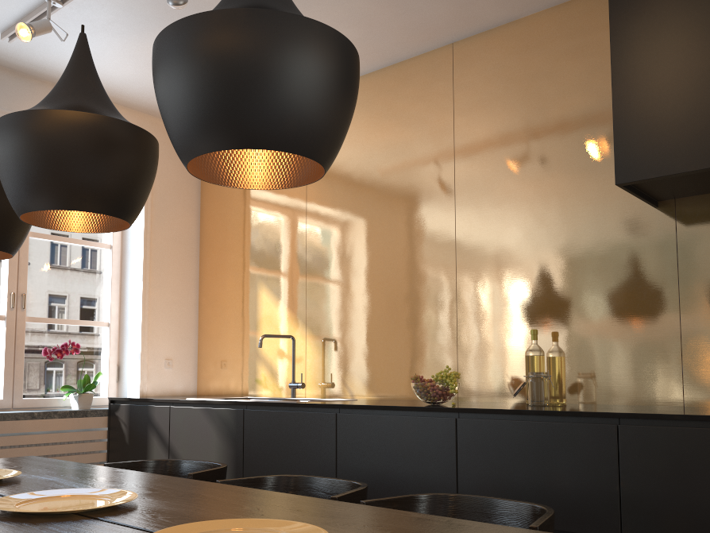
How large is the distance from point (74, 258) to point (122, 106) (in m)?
48.9

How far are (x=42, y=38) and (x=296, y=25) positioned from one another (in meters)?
3.04

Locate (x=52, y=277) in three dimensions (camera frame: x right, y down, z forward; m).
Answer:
(-21.22, 0.79, 48.93)

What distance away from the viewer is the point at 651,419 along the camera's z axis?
228 cm

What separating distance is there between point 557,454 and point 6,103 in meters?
3.57

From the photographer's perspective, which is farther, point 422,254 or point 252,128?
point 422,254

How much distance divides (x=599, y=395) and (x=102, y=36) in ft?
10.0

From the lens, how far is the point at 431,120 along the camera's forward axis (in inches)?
153

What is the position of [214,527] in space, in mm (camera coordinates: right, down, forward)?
(-296, 550, 1446)

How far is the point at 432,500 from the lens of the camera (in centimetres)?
199

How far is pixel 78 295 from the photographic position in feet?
163

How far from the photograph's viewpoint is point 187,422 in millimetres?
3815

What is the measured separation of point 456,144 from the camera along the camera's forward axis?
3.75 meters

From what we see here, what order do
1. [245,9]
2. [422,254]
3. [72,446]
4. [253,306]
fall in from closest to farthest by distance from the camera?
1. [245,9]
2. [422,254]
3. [72,446]
4. [253,306]

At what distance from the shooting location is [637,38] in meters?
2.72

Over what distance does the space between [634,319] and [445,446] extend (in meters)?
1.02

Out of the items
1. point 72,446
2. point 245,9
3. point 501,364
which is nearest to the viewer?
point 245,9

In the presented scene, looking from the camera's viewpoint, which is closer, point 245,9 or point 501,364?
point 245,9

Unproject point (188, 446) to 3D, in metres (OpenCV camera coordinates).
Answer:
(-0.91, 0.99, 3.78)

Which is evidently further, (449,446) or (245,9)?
(449,446)

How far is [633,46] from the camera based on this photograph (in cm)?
273

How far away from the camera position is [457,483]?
271cm

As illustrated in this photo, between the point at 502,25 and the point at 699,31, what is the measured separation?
1249mm
